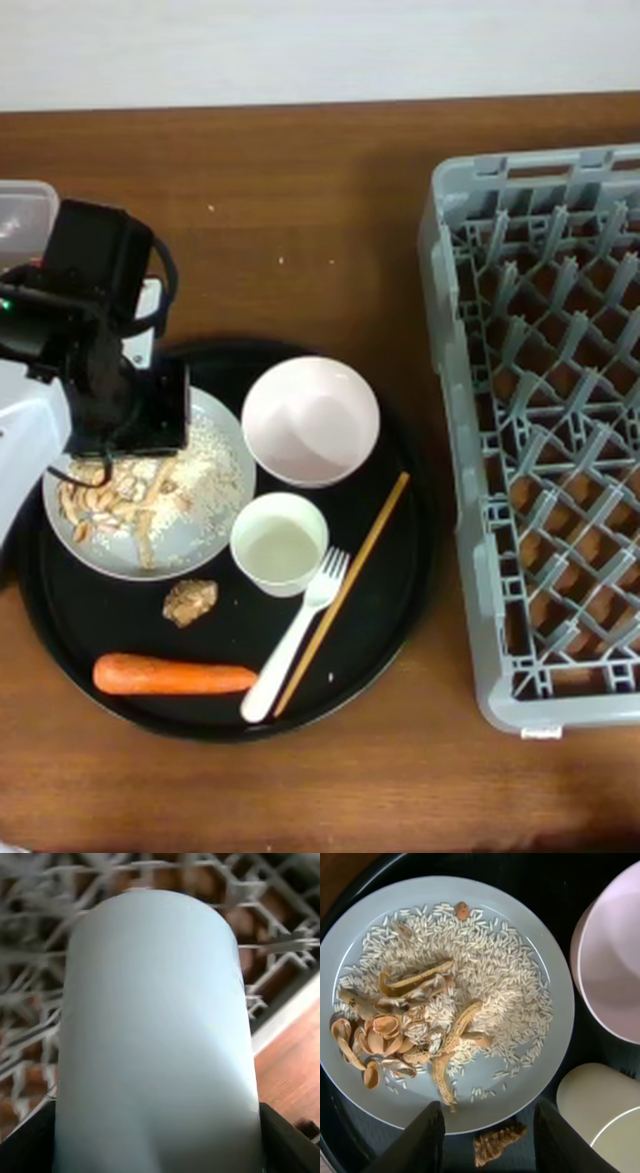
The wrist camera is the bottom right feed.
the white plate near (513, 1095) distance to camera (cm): 23.7
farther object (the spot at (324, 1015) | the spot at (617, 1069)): spot at (617, 1069)
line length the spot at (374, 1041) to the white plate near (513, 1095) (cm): 11.6
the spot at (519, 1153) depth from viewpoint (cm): 26.1
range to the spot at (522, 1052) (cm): 23.5
